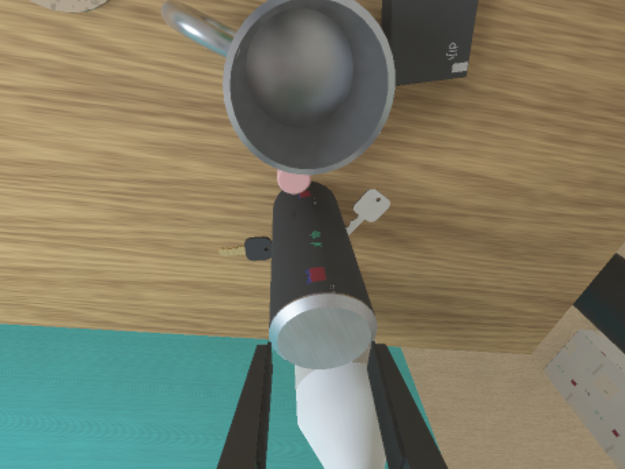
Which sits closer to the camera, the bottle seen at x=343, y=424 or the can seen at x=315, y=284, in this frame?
the can

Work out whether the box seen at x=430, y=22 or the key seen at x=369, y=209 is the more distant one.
the key

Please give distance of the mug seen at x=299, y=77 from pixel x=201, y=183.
0.107 m

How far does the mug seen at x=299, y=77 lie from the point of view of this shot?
0.209 m

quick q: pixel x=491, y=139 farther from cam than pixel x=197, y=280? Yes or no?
no

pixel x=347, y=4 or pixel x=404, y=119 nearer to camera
pixel x=347, y=4

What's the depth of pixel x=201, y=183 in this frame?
0.246 m

